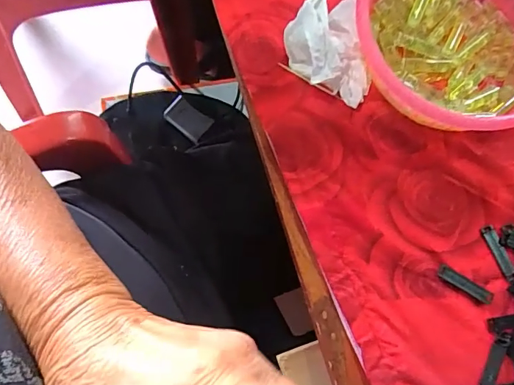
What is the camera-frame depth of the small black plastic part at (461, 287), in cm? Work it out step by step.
Edges: (437, 268), (492, 301)
Real size across the line of sight ≈ 4.9 cm
Size in the image = √((492 - 437)² + (301 - 268)²) = 64 px
Focal length ≈ 440 px
Distance from the camera = focal length × real size / size in the image = 440 × 4.9 / 64 = 33.7 cm
